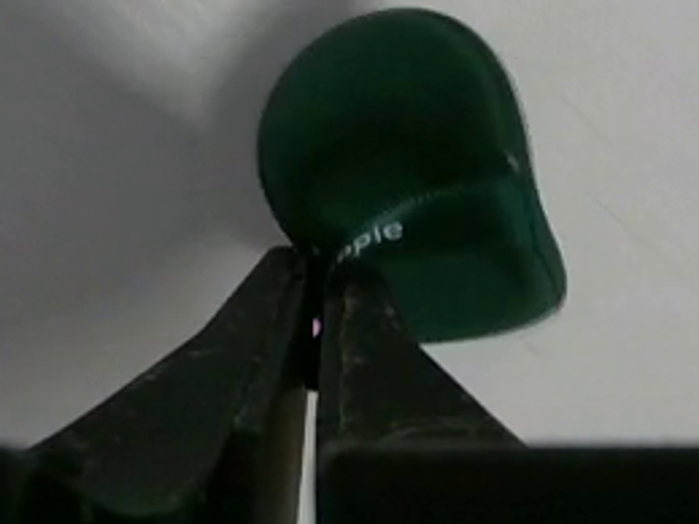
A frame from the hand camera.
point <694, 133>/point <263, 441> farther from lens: Point <694, 133>.
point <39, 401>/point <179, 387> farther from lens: Point <39, 401>.
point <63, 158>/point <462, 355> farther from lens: Point <462, 355>.
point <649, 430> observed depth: 23 cm.
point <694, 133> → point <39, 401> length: 12 cm.
